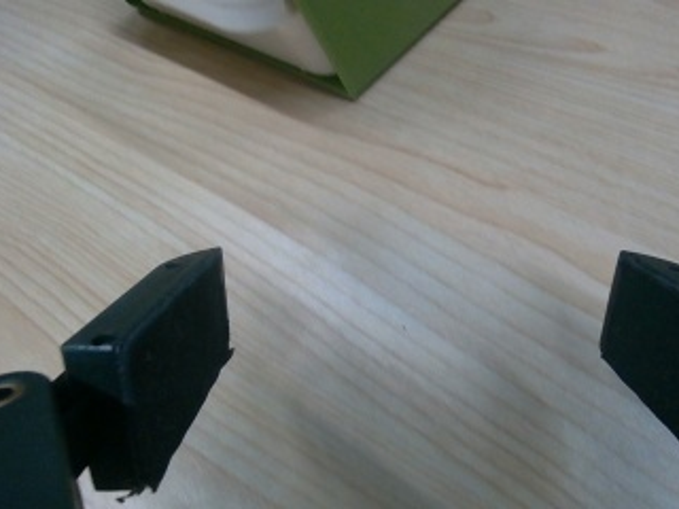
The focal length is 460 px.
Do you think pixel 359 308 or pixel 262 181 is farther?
pixel 262 181

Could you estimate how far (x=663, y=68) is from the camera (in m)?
0.178

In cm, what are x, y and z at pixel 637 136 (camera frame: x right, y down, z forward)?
(10.8, -4.3, 15.9)

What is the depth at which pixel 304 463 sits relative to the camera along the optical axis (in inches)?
4.34

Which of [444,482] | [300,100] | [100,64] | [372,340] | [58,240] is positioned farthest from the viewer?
[100,64]

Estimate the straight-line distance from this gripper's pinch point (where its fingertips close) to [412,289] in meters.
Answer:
0.023

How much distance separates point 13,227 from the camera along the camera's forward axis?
16.1 centimetres

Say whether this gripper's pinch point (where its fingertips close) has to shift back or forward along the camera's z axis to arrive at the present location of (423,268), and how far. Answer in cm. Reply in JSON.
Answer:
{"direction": "forward", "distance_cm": 2.6}

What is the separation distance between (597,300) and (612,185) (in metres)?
0.046

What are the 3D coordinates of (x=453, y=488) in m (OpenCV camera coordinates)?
(0.026, 0.054, 0.104)

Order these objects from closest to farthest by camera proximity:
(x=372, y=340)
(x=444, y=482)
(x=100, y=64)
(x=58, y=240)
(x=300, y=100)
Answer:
(x=444, y=482) → (x=372, y=340) → (x=58, y=240) → (x=300, y=100) → (x=100, y=64)

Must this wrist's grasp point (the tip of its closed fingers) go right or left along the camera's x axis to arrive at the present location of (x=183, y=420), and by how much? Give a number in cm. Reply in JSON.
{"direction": "left", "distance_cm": 4.1}

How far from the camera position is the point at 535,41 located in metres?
0.196

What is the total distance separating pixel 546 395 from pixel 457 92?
12.1 centimetres

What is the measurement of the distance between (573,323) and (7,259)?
17.4cm

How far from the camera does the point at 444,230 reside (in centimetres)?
14.4

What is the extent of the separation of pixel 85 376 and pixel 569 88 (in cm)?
18.8

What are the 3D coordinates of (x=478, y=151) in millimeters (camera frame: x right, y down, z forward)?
(50, -37, 162)

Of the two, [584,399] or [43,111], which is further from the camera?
[43,111]

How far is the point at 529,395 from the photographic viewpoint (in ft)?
0.371

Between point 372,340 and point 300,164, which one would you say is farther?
point 300,164

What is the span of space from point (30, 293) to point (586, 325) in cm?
16.3

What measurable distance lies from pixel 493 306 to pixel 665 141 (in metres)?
0.096

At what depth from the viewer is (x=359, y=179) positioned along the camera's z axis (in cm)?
15.9

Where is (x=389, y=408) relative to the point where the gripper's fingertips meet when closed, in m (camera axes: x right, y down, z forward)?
(-0.003, 0.032, 0.004)

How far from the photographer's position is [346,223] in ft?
0.489

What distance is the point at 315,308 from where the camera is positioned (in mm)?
133
